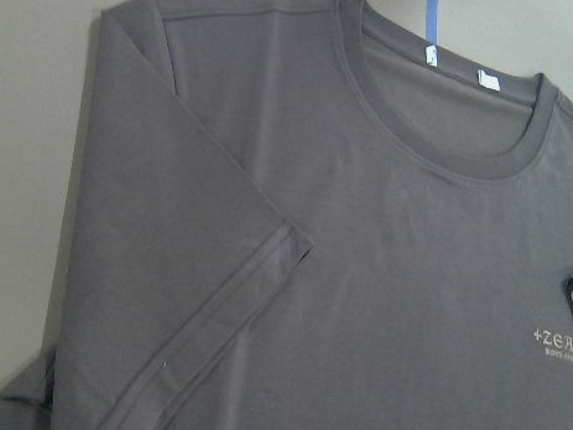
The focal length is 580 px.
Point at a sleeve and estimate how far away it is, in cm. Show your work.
Position in the image: (183, 249)
Edges: (74, 237), (294, 266)
Span in the image = sqrt((294 - 74)^2 + (266 - 237)^2) = 222 px
True span: about 12.3 cm
Depth = focal length * true span / span in the image = 580 * 12.3 / 222 = 32.1 cm
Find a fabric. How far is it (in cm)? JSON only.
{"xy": [359, 283], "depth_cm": 35.0}
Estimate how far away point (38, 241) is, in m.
0.285
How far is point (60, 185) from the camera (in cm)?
29.6
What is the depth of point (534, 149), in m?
0.445
